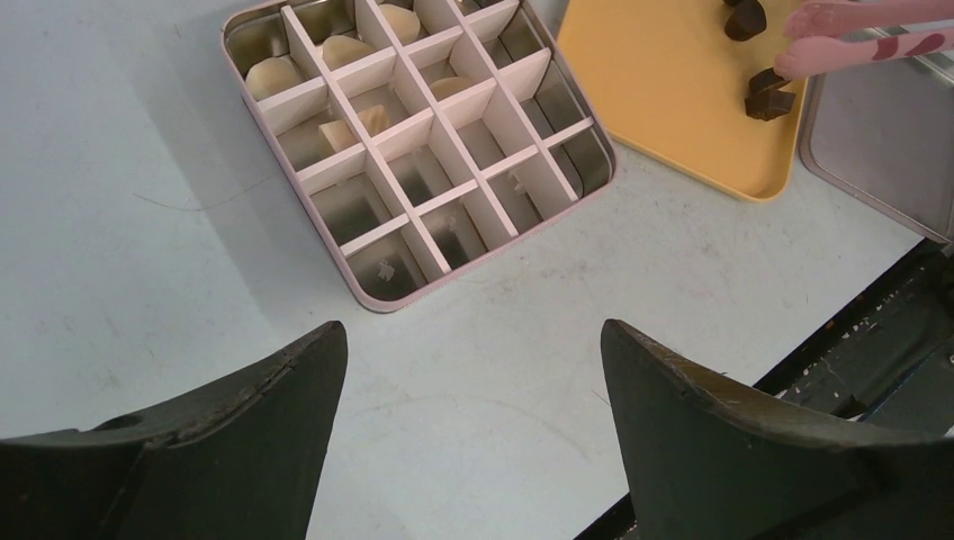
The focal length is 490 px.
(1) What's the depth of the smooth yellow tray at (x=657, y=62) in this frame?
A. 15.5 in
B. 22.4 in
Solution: A
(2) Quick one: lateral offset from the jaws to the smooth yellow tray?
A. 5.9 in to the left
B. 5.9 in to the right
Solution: B
